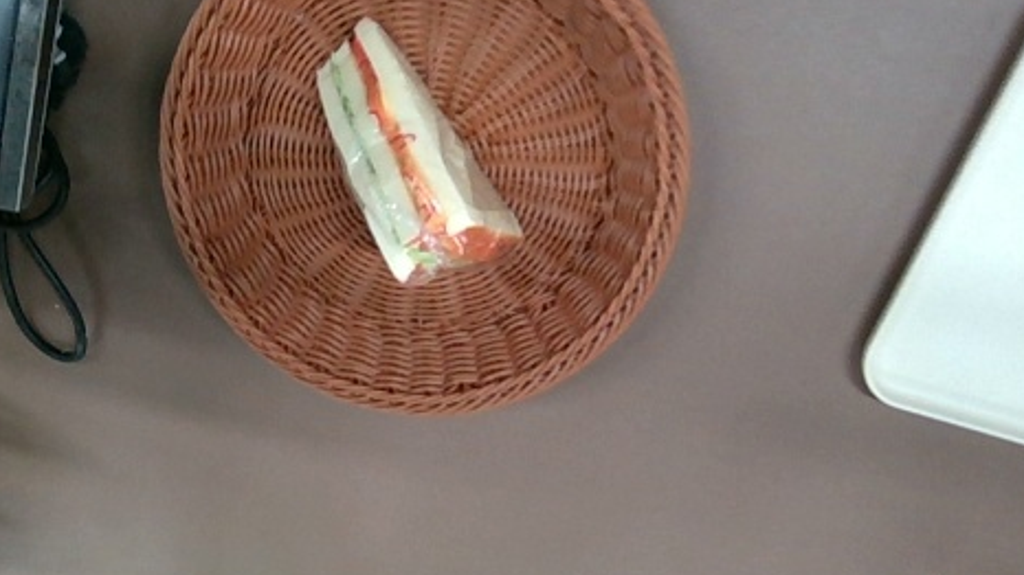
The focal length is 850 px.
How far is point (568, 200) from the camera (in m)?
0.51
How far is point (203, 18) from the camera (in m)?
0.45
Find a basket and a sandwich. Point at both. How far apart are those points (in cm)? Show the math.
Basket: at (236, 268), depth ≈ 52.0 cm
Sandwich: at (414, 154), depth ≈ 42.0 cm
Difference in the image plane ≈ 12.0 cm
Depth difference = 52.0 - 42.0 = 10.0 cm
Total distance = √(difference in the image plane² + depth difference²) = √(12.0² + 10.0²) = 15.6 cm
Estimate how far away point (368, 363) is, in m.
0.54
